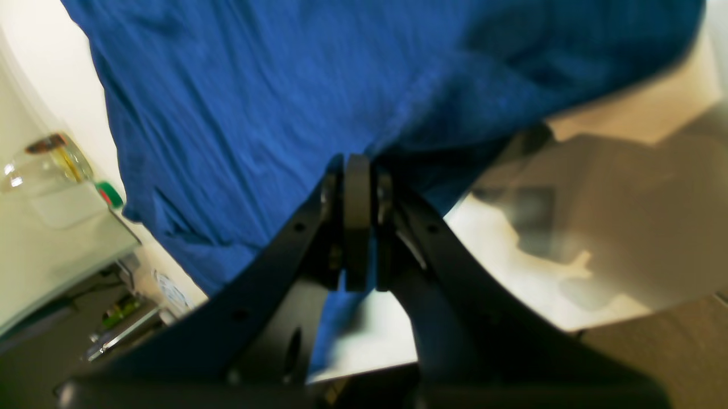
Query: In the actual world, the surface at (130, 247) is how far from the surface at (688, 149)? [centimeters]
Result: Best guess: 83.5 centimeters.
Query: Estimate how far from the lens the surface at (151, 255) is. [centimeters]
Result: I'd estimate 66.6 centimeters.
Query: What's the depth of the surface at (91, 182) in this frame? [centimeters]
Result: Estimated at 61.6 centimeters.
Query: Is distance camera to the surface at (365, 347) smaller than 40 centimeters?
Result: yes
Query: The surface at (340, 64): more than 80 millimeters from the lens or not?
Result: yes
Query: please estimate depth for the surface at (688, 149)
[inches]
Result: I'd say 4.2 inches.
